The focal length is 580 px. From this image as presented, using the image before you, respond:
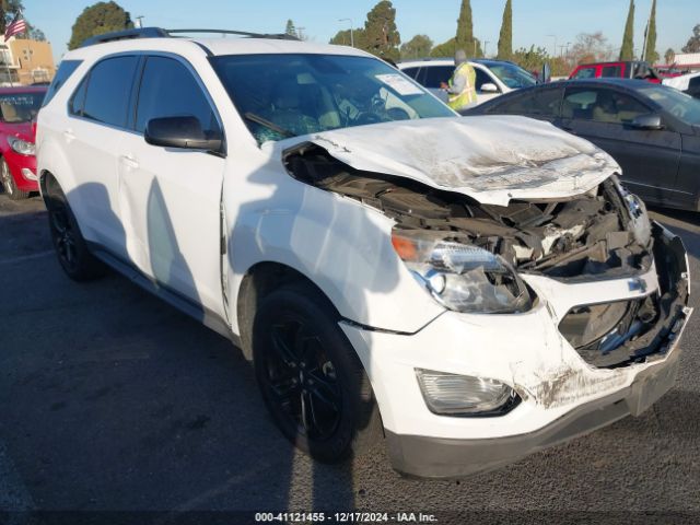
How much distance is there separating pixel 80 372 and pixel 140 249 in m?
0.83

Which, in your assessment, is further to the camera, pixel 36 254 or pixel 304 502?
pixel 36 254

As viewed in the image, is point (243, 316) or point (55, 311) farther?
point (55, 311)

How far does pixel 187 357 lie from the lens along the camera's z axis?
12.0 ft

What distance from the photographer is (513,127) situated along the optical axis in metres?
3.04

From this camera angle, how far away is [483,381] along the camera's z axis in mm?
1992

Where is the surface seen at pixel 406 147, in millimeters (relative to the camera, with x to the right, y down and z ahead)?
(247, -506, 2529)

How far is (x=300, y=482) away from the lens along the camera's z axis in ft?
8.25

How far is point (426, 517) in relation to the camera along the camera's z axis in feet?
7.59

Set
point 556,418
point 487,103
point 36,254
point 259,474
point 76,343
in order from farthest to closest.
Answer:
point 487,103
point 36,254
point 76,343
point 259,474
point 556,418

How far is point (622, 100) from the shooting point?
649cm

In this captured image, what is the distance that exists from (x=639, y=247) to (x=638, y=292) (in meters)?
0.41

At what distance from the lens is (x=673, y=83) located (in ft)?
44.1

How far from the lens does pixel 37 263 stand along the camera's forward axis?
18.6 feet

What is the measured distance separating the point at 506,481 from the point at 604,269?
39.4 inches

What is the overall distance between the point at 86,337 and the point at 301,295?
2353mm

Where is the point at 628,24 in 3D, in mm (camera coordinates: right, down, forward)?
(22621, -19332, 46844)

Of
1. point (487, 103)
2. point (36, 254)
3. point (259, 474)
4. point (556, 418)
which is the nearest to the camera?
point (556, 418)

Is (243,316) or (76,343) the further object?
(76,343)

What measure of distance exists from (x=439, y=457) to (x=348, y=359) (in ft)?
1.57

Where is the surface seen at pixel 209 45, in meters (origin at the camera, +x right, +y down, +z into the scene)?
(-0.82, -1.26, 3.35)

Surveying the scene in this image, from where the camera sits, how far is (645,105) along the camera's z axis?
20.6 ft

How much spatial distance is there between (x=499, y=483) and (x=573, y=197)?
52.0 inches
